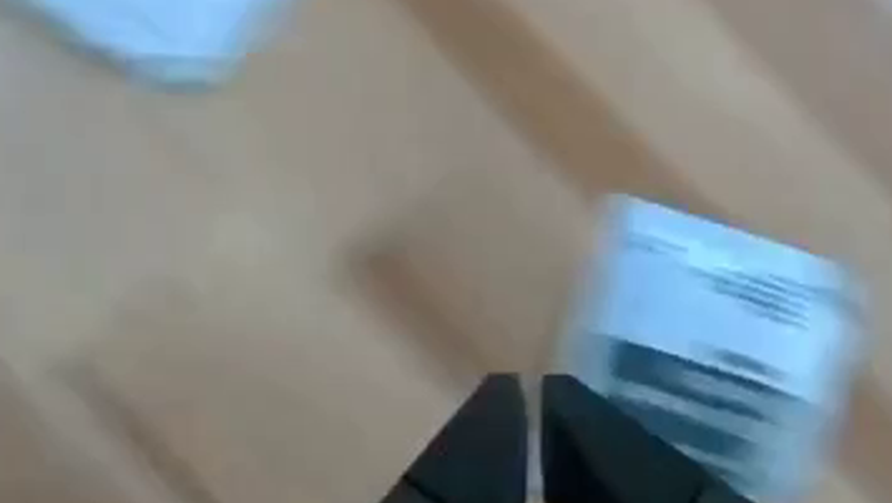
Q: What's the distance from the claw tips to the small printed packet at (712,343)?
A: 5.9 cm, roughly.
